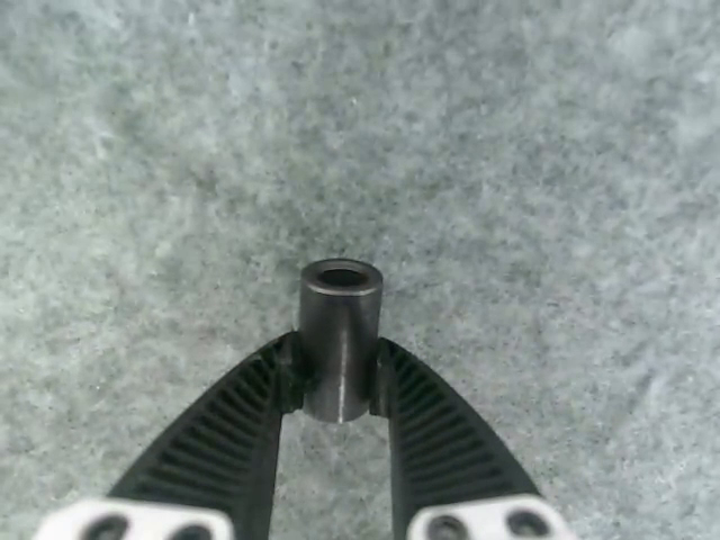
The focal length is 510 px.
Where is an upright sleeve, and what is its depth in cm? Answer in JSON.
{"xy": [340, 321], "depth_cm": 11.1}
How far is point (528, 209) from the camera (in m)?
0.132
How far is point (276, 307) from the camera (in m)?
0.139
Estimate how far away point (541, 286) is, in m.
0.136
